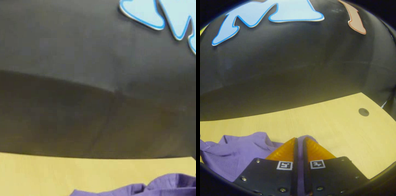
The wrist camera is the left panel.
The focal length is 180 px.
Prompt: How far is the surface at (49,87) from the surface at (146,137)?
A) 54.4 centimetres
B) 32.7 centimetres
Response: B

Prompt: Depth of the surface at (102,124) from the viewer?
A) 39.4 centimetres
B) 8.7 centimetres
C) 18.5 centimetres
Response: A

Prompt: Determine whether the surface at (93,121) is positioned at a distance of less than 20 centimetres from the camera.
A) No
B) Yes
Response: A

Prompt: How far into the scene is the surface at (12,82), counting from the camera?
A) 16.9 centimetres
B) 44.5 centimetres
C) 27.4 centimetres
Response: C

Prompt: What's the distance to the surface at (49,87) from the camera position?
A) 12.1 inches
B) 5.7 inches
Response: A

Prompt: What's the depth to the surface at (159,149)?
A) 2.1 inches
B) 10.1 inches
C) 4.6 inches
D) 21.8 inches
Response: D

